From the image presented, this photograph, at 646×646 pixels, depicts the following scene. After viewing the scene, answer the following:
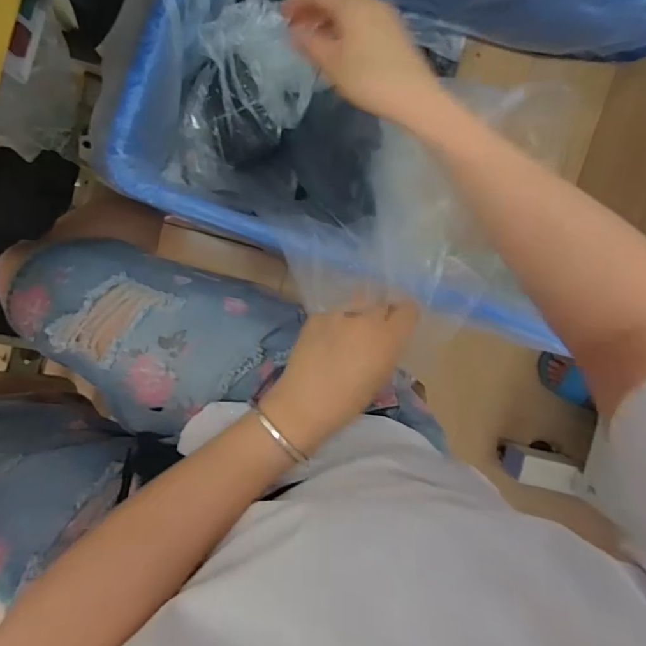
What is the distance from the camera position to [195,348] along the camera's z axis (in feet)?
1.456

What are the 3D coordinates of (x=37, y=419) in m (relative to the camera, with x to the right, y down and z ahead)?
(-0.328, 0.106, 0.521)

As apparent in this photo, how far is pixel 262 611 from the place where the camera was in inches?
9.38

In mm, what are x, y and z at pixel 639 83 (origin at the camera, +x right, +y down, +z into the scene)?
(394, -303, 568)

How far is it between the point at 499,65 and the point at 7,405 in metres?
0.771

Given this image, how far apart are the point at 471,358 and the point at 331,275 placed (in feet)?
2.795

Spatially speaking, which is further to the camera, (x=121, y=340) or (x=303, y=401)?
(x=121, y=340)

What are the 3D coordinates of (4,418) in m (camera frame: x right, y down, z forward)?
(-0.348, 0.099, 0.493)

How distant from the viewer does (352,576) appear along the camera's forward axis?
234 millimetres

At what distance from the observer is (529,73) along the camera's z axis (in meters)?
0.634

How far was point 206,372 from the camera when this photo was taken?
1.460 ft

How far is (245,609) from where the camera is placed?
0.243 m

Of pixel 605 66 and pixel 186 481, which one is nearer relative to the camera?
pixel 186 481

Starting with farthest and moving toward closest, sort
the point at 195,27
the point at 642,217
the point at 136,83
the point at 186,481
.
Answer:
the point at 642,217, the point at 195,27, the point at 136,83, the point at 186,481

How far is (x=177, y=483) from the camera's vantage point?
317 millimetres

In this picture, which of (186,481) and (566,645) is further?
(186,481)

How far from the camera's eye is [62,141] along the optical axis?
0.571m

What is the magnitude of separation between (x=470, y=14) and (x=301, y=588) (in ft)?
2.124

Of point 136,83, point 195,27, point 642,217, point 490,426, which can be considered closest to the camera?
point 136,83

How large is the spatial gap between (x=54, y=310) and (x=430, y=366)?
98.3 cm

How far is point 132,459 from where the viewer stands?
1.616 feet

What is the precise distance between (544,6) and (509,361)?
798 millimetres

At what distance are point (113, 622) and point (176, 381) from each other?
0.203 metres
